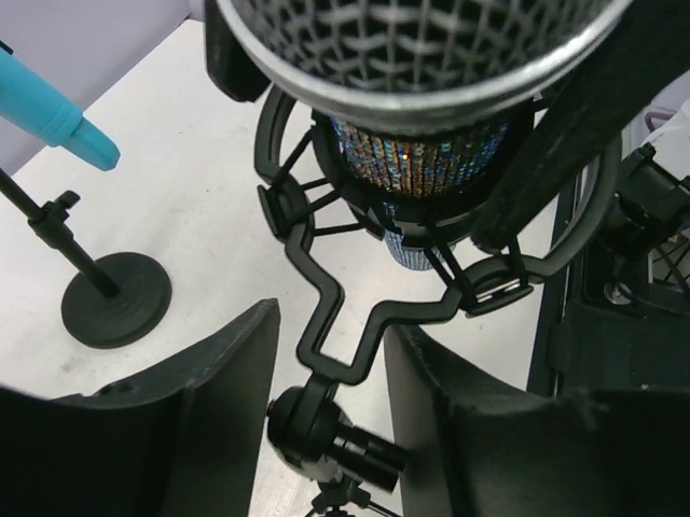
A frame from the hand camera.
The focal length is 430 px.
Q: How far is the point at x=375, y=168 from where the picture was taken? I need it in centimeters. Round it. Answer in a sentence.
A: The estimated depth of the point at x=375, y=168 from the camera is 11 centimetres.
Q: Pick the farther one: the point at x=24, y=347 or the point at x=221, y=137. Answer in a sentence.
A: In this photo, of the point at x=24, y=347 and the point at x=221, y=137, the more distant one is the point at x=221, y=137.
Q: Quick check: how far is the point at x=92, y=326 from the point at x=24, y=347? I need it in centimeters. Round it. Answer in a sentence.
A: The distance of the point at x=92, y=326 from the point at x=24, y=347 is about 8 centimetres.
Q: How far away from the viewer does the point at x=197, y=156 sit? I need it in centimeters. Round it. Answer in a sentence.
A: The point at x=197, y=156 has a depth from the camera of 60 centimetres.
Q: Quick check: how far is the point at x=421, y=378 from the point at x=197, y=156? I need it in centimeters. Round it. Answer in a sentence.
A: Measured in 3D, the distance from the point at x=421, y=378 to the point at x=197, y=156 is 58 centimetres.
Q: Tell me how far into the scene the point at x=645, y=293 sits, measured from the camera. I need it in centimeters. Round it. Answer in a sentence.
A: The camera is separated from the point at x=645, y=293 by 47 centimetres.
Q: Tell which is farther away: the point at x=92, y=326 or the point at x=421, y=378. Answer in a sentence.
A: Given the point at x=92, y=326 and the point at x=421, y=378, the farther one from the lens is the point at x=92, y=326.
